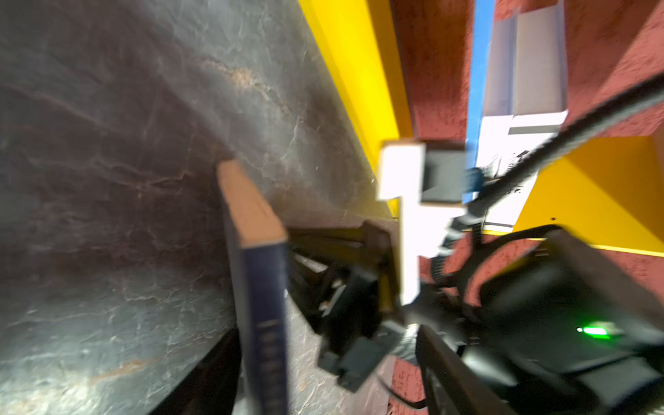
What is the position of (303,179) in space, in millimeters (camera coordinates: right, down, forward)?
(-25, -24, 228)

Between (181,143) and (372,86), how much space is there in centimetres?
27.7

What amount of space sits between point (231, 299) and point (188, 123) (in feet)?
0.366

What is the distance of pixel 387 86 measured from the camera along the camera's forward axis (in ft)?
1.248

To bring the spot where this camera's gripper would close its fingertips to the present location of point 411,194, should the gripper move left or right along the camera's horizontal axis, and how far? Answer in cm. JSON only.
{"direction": "right", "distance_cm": 4.6}

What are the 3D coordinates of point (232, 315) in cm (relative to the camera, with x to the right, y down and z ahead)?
(-7.0, 7.4, 16.7)

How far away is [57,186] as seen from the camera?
3.59 inches

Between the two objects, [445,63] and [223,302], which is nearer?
[223,302]

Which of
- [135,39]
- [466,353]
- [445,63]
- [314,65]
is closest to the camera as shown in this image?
[135,39]

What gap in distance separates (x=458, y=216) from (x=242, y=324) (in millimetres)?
134

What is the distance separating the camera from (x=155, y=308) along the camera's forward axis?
0.123 meters

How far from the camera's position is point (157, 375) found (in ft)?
0.415

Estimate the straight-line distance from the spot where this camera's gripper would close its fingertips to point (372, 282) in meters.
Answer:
0.056

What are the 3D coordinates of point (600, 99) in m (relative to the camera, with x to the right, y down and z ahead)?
(0.562, -0.206, 0.482)

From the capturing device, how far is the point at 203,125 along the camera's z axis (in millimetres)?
139

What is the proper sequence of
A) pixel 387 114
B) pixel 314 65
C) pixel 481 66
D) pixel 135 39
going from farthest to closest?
pixel 387 114, pixel 314 65, pixel 481 66, pixel 135 39

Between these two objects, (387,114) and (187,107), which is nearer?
(187,107)

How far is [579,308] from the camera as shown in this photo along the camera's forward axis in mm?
109

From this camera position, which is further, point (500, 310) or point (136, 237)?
point (500, 310)

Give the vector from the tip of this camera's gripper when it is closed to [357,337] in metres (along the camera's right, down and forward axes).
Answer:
(0.015, 0.019, 0.036)

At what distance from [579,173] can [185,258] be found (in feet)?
1.988

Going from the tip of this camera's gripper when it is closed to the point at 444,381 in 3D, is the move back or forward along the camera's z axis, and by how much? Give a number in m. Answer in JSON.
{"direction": "back", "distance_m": 0.022}

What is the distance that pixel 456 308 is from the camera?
0.172m

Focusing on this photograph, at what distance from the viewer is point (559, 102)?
0.217m

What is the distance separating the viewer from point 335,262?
0.492 feet

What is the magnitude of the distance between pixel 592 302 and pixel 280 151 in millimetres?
204

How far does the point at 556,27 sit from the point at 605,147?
306 millimetres
